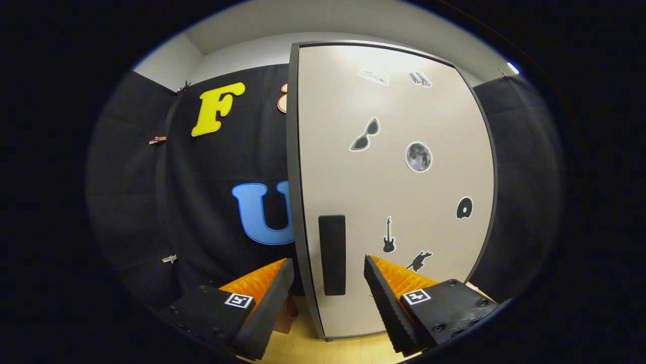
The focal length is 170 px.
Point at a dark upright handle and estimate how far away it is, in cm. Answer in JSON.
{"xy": [332, 254], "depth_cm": 20.9}
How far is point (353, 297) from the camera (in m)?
0.218
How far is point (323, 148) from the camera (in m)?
0.208
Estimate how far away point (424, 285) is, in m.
0.078
